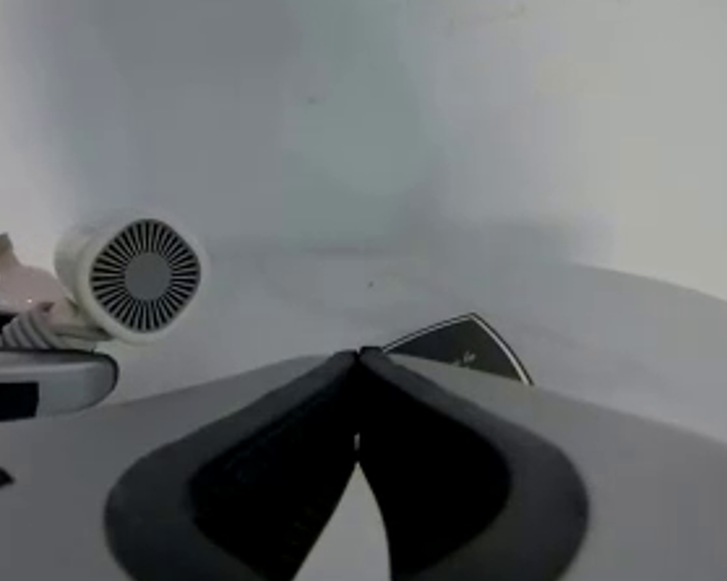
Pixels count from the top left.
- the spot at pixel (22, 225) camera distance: 42.2 cm
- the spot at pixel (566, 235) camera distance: 45.4 cm
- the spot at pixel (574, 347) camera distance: 21.5 cm
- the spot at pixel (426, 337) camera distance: 22.1 cm
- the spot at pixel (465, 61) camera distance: 33.4 cm
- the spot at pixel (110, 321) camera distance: 18.8 cm
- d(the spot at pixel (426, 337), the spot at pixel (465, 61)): 27.9 cm
